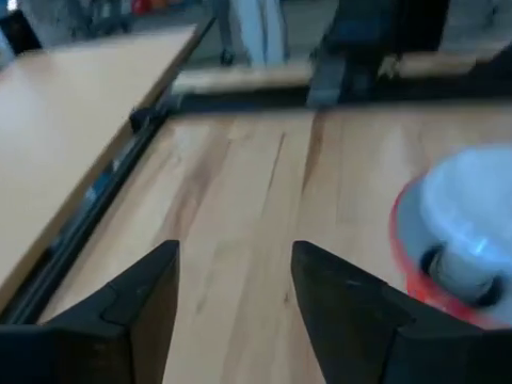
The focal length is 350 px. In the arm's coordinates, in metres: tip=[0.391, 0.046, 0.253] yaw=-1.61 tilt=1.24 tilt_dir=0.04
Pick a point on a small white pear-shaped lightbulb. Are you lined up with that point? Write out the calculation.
Small white pear-shaped lightbulb: pixel (478, 219)
Going straight down, the gripper lands: below the picture
Gap right in the picture ~ 0.131 m
Gap up in the picture ~ 0.070 m
Picture right, in the arm's axes = (cos(yaw), sin(yaw)) = (cos(-1.61), sin(-1.61)) = (-0.039, -0.999)
Picture up, in the arm's axes = (-sin(yaw), cos(yaw)) = (0.999, -0.039)
Move = gap right * picture right + gap up * picture up = 0.131 * (-0.039, -0.999) + 0.070 * (0.999, -0.039) = (0.065, -0.134) m
Goal = tip + move = (0.391, 0.046) + (0.065, -0.134) = (0.456, -0.088) m
Length of the move = sqrt(0.065**2 + (-0.134)**2) = 0.149 m
Lined up (within 0.02 m)? 0.149 >= 0.02, so no
